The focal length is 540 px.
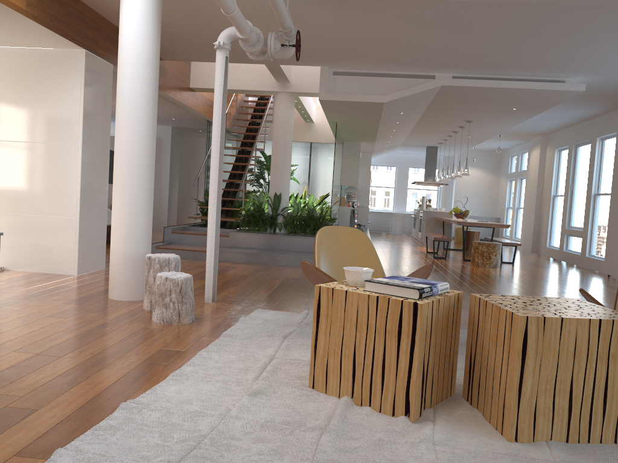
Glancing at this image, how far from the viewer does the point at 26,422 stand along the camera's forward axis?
2056mm

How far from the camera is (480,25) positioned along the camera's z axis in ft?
17.0

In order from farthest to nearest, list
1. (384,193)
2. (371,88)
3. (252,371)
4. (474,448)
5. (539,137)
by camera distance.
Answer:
(384,193)
(539,137)
(371,88)
(252,371)
(474,448)

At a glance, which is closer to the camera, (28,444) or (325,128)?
(28,444)

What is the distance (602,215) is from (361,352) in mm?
8436

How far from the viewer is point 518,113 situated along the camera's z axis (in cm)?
865

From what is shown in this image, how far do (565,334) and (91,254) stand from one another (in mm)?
4919

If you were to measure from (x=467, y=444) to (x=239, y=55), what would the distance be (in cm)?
586

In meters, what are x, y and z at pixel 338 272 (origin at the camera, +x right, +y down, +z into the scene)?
(0.21, 0.29, 3.84)

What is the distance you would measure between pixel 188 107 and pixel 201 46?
216cm

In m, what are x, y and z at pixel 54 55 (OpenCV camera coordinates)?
(-2.55, -1.77, 5.36)

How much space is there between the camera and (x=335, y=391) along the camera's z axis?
2492mm

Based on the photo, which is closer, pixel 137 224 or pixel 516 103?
pixel 137 224

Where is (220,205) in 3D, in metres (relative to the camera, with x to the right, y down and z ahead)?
(-0.75, -0.22, 4.53)

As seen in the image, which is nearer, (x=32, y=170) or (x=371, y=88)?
(x=32, y=170)

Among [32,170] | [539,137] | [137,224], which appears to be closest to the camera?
[137,224]

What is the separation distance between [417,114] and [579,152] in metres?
3.67

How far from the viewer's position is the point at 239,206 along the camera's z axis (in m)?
9.40

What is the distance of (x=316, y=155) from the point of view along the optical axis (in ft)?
41.7

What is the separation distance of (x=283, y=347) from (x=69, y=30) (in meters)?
3.78

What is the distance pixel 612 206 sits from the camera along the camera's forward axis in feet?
28.7

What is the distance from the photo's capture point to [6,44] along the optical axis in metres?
5.30

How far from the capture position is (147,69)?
4320mm
